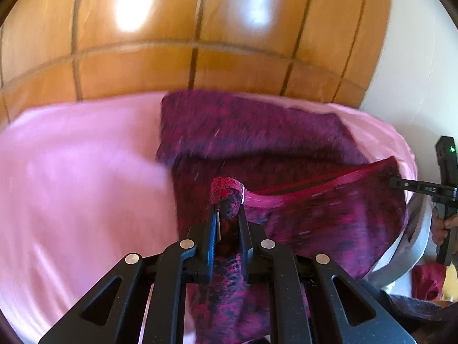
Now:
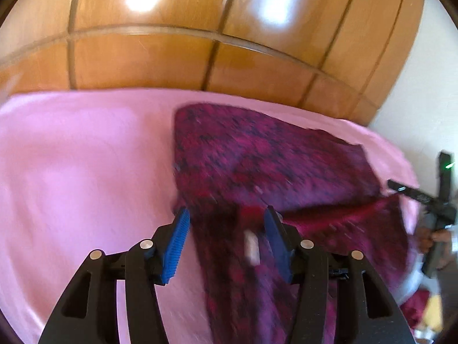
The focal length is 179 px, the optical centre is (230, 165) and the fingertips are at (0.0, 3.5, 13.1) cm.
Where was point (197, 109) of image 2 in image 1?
[177, 95]
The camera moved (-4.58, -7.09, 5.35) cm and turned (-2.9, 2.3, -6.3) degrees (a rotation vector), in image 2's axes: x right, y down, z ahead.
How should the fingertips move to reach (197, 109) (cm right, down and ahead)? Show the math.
Same point in image 1: (177, 95)
Lens distortion: too large to triangulate
Estimated depth ≈ 22.2 cm
Right of the camera ≈ -4.3 cm
Down from the camera ≈ -7.3 cm
From the fingertips = (right, down, depth) - fingertips = (-4.3, -7.3, 22.2) - (0.0, 3.5, 13.1) = (-4.3, -10.8, 9.1) cm
Would closing now pinch that exact spot? no
